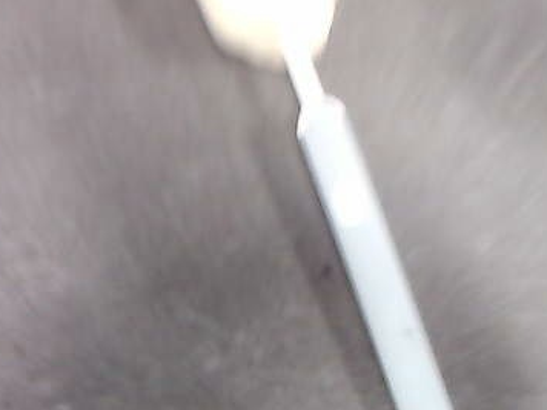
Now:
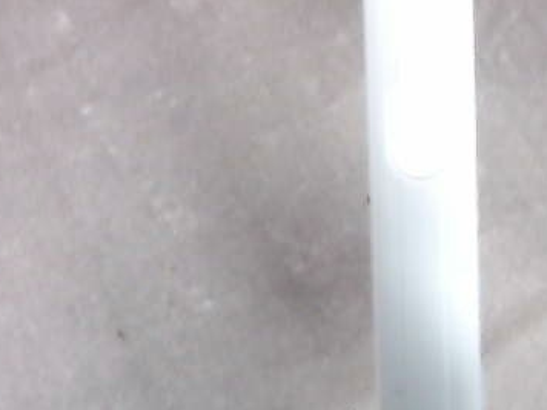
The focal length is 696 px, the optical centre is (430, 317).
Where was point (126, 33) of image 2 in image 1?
out of view
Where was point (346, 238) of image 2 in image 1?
[288, 326]
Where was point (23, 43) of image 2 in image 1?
out of view
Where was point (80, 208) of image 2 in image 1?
out of view
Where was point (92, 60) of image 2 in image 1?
out of view
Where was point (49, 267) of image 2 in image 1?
out of view
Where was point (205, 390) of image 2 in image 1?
out of view
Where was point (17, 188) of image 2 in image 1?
out of view
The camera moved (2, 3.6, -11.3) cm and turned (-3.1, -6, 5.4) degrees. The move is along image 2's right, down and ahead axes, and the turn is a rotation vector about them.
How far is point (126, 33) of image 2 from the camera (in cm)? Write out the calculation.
Match in image 1: out of view, so can't triangulate
Depth by eye ≈ 41.5 cm
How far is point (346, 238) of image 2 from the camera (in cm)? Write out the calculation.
Match in image 1: (288, 326)
Lens distortion: small
Corrected for the turn = (288, 326) rotated by (3.1, 6, -5.4) degrees = (362, 298)
Parallax in y = 298 − 238 = 60 px
Pixels from centre = 298 − 317 = -19 px
Depth = (focal length × move down − pixels from centre × move ahead) ÷ parallax = (696 × 3.6 − (-19) × (-11.3)) ÷ 60 = (2505.6 − 214.7) ÷ 60 = 2290.9 ÷ 60 = 38.2 cm
